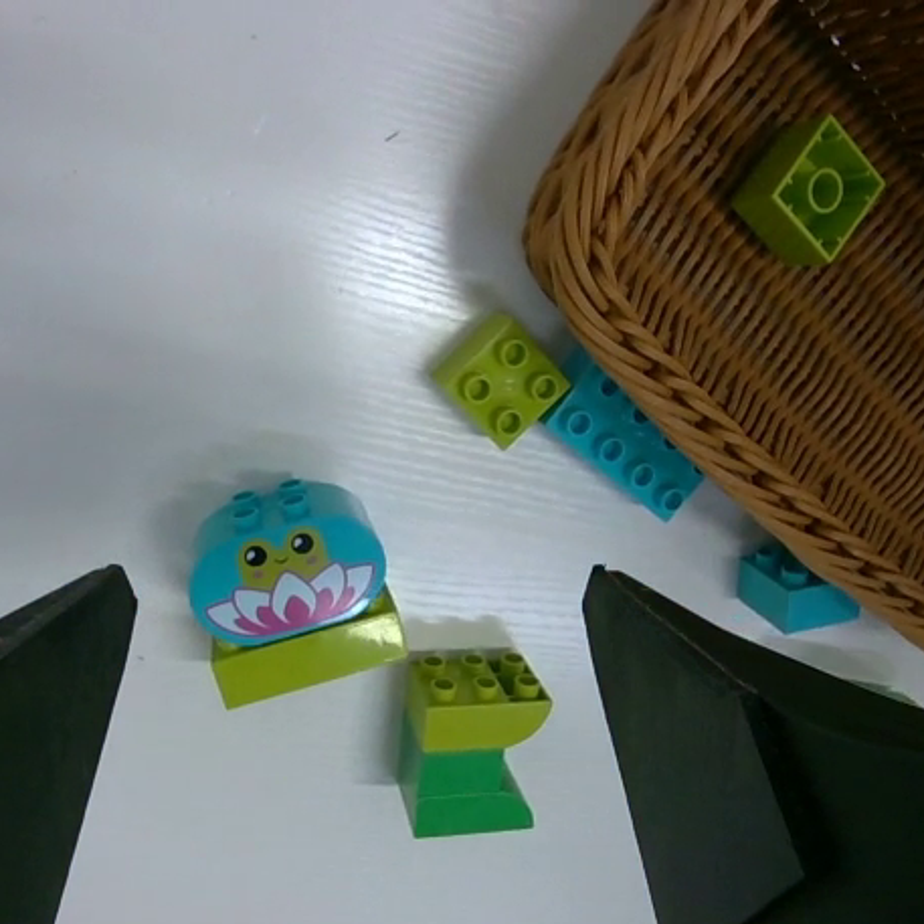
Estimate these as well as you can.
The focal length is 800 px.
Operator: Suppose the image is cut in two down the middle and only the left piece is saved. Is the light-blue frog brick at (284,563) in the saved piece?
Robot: yes
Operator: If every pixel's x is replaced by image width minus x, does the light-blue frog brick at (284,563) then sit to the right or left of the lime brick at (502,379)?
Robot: right
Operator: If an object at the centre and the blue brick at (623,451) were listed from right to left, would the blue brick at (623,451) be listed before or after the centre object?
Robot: before
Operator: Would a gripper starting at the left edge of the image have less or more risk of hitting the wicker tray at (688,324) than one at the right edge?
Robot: less
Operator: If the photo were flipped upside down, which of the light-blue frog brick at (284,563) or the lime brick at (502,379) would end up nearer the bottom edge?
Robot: the lime brick
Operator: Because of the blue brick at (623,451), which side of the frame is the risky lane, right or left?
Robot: right
